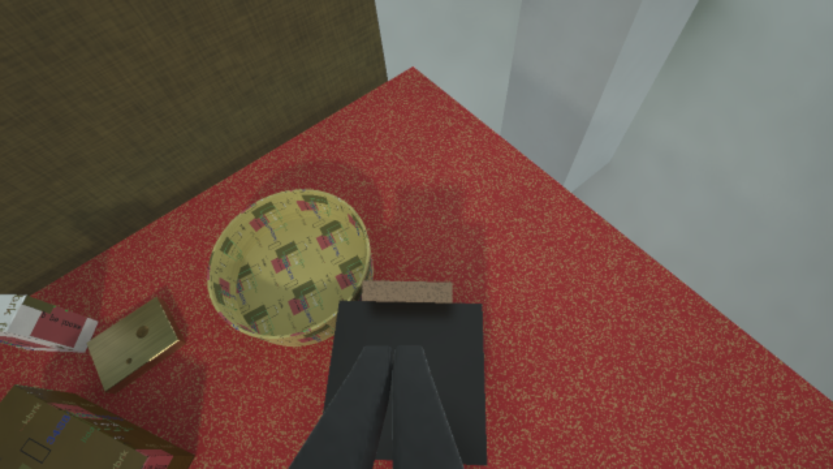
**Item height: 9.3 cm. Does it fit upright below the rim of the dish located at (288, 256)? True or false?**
false

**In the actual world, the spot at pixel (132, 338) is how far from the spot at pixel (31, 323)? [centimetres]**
7.2 cm

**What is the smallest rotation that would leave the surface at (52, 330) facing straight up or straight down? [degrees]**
90 deg

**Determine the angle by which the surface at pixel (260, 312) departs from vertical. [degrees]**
90 deg

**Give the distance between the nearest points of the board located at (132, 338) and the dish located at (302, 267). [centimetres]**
5.3 cm

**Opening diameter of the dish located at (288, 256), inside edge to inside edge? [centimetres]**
14.4 cm

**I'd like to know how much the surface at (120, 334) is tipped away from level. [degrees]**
0 deg

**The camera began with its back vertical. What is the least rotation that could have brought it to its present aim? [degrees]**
61 deg

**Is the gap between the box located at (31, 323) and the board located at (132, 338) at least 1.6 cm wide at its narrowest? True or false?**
false

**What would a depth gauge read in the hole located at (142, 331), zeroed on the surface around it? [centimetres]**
0.7 cm

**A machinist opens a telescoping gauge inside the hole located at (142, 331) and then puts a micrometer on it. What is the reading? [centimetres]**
1.2 cm

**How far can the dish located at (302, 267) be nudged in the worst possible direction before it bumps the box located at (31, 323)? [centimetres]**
13.3 cm

